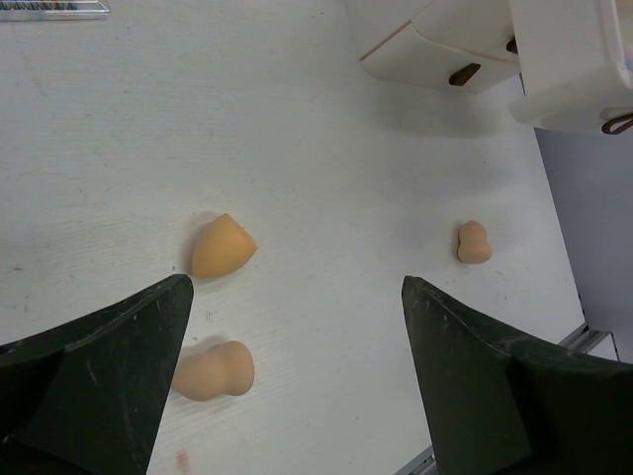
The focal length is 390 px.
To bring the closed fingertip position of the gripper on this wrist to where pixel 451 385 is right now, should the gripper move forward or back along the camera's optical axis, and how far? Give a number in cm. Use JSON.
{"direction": "back", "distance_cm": 5.1}

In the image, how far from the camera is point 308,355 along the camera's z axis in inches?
13.61

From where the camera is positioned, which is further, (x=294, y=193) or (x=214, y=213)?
(x=294, y=193)

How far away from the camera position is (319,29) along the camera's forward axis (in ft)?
1.376

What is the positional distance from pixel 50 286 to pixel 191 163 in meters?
0.133

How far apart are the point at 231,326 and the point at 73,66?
0.222 m

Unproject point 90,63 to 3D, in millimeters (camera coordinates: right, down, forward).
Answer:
(-159, -129, 280)

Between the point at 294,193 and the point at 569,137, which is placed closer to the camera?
the point at 294,193

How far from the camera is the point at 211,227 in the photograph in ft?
0.937

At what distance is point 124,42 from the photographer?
297 millimetres

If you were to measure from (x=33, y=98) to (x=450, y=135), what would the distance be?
0.468 m

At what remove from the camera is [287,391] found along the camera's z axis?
0.328 meters

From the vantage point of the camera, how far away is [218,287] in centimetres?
30.9

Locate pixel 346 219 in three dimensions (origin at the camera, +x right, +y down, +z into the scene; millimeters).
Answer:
(38, -23, 397)

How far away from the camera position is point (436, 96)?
52.4 centimetres

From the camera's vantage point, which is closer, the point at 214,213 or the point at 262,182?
the point at 214,213

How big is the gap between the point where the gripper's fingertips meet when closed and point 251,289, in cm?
18.2

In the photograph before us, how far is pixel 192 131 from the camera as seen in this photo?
31.7cm

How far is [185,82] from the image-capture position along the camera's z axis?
0.320m

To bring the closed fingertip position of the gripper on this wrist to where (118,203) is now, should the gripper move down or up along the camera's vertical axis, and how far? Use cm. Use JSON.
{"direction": "up", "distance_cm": 4.4}

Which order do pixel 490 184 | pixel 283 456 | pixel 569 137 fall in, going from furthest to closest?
pixel 569 137, pixel 490 184, pixel 283 456

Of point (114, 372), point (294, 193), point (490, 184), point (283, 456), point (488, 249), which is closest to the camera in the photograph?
point (114, 372)

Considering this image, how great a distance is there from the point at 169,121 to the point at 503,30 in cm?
36.0

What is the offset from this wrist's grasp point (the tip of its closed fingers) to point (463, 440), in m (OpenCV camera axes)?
(0.042, 0.030, -0.059)

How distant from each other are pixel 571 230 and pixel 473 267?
348mm

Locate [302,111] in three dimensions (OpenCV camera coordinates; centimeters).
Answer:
(-0.7, -13.0, 38.7)

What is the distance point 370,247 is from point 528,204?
36.9cm
